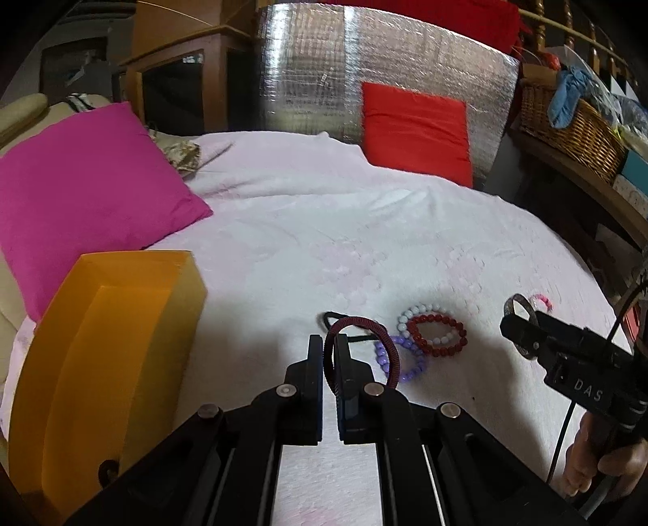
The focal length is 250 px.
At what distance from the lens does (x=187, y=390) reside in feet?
0.590

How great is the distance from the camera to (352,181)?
49.4 centimetres

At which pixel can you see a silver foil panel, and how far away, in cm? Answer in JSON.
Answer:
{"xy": [324, 73], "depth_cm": 67.0}

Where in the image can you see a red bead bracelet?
(438, 334)

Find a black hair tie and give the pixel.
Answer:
[327, 319]

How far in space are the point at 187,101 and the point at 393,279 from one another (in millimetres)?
842

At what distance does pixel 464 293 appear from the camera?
286mm

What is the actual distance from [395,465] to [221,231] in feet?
1.241

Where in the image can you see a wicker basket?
(572, 128)

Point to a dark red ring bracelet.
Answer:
[389, 348]

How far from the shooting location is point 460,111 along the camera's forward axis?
26.25 inches

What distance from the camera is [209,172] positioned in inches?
17.99

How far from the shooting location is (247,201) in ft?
1.455

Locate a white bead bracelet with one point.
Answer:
(410, 313)

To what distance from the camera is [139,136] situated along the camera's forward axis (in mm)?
308

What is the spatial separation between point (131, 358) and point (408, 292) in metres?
0.321

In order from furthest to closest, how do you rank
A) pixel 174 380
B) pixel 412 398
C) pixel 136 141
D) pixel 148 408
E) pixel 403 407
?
pixel 136 141
pixel 412 398
pixel 174 380
pixel 148 408
pixel 403 407

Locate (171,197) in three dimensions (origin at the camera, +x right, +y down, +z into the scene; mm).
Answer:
(-251, -133, 339)

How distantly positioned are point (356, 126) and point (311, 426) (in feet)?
3.233

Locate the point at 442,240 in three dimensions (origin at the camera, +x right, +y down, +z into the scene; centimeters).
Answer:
(19.3, -6.1, 36.6)

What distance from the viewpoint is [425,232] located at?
1.244ft

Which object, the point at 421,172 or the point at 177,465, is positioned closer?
the point at 177,465

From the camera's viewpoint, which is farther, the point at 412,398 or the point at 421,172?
the point at 421,172
